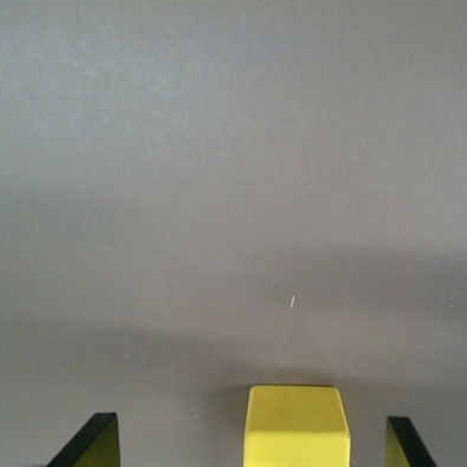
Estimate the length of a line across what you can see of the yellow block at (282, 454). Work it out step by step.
Actual size ≈ 4.9 cm
Edges: (244, 454), (349, 456)
Apparent size = sqrt((349 - 244)^2 + (456 - 454)^2) = 105 px
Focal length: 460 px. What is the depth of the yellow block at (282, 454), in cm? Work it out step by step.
Depth = focal length * actual size / apparent size = 460 * 4.9 / 105 = 21.5 cm
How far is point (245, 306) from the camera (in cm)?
25.0
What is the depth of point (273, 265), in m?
0.245
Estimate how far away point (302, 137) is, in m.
0.232
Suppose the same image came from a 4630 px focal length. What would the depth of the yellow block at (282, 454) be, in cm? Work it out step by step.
Depth = focal length * actual size / apparent size = 4630 * 4.9 / 105 = 216.1 cm
